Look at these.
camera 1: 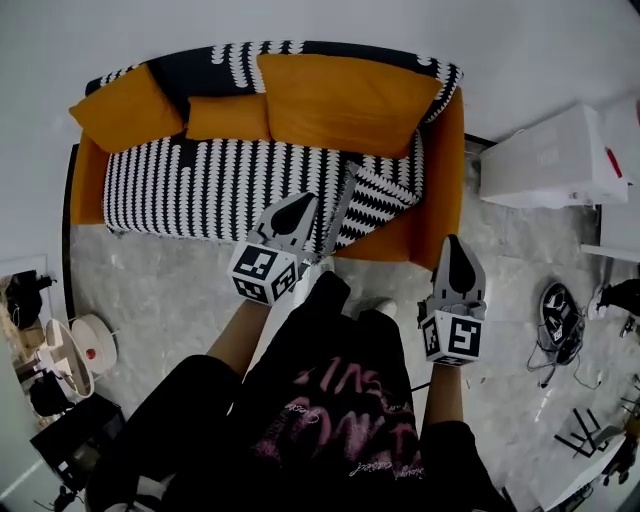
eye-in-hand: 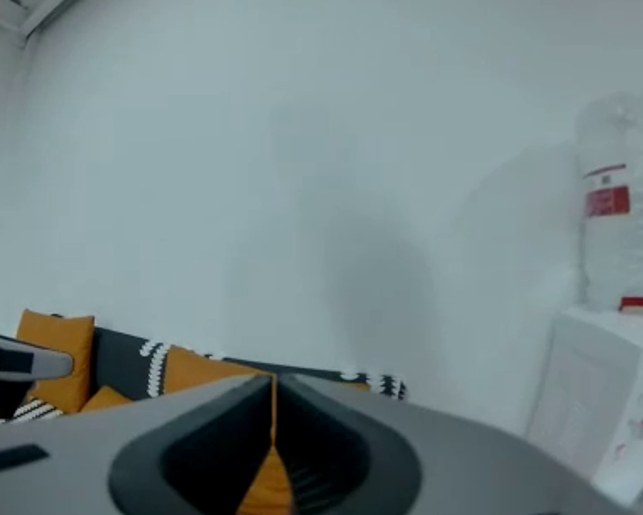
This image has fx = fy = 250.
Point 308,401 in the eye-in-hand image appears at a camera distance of 8.4 cm.
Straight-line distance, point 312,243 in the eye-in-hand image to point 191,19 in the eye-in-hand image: 95.4 cm.
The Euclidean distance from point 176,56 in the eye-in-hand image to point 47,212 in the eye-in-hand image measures 98.2 cm.
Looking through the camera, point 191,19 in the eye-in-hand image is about 63.7 cm away.
